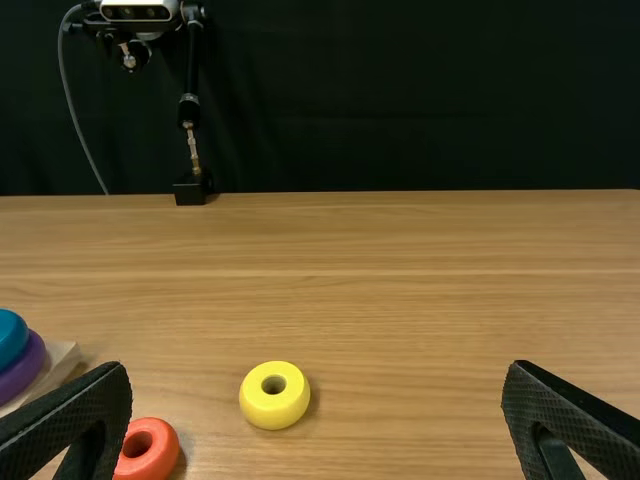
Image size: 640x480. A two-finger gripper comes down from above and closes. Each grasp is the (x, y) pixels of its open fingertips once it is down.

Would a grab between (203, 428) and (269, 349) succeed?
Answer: No

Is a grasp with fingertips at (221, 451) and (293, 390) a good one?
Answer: No

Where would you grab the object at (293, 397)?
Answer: [[226, 411], [325, 393]]

